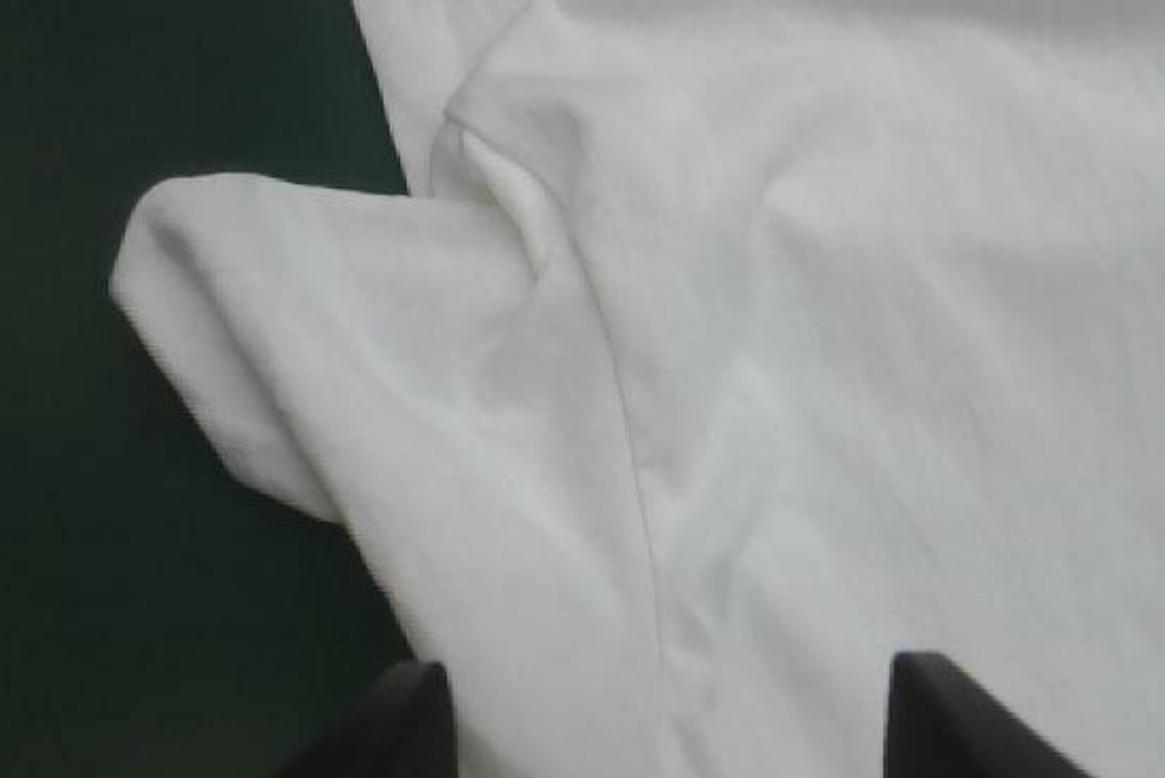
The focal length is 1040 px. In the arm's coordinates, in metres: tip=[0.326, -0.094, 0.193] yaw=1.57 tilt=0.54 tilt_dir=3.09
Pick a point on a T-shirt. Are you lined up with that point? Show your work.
T-shirt: pixel (782, 344)
Where the gripper would land: (658, 687)
Error right in the picture ≈ 0.031 m
Error up in the picture ≈ 0.078 m
Picture right, in the arm's axes = (cos(yaw), sin(yaw)) = (cos(1.57), sin(1.57)) = (0.001, 1.000)
Picture up, in the arm's axes = (-sin(yaw), cos(yaw)) = (-1.000, 0.001)
Move = error right × picture right + error up × picture up = 0.031 × (0.001, 1.000) + 0.078 × (-1.000, 0.001) = (-0.078, 0.031) m
New position = tip + move = (0.326, -0.094) + (-0.078, 0.031) = (0.248, -0.063) m
Length of the move = √((-0.078)² + 0.031²) = 0.084 m
Lined up (within 0.02 m)? 0.084 ≥ 0.02, so no
